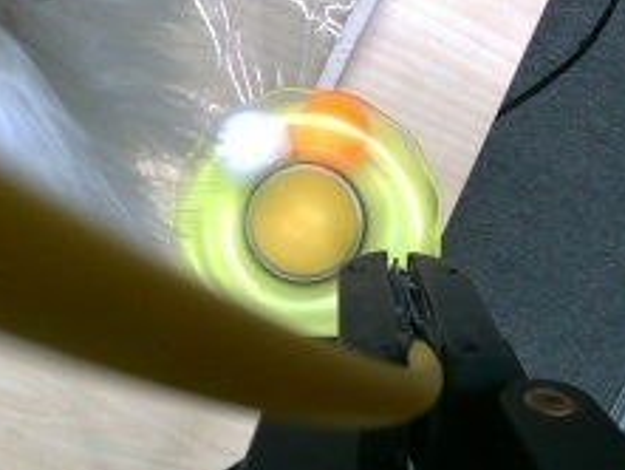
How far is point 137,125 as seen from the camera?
1.191ft

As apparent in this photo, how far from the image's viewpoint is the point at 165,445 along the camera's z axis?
1.282 feet

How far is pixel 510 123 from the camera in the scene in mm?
1045

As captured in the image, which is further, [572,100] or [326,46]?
[572,100]

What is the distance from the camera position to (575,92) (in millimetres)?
1044

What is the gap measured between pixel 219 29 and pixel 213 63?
20 mm

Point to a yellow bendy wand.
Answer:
(29, 278)

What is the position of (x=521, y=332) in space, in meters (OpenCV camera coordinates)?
(0.376, 0.176, 1.079)

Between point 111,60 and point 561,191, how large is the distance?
0.89 meters

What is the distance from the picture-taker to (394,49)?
37.7 centimetres

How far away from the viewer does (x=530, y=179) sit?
1.05m

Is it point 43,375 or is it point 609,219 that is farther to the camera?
point 609,219

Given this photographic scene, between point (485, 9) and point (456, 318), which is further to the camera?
point (485, 9)

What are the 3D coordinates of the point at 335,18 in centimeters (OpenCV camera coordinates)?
(1.4, -12.8, 37.2)

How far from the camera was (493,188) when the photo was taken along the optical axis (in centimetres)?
105.4

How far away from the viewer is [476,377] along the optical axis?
0.251 feet

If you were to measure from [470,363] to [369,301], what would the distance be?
2.6 cm

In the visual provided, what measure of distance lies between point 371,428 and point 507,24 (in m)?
0.36
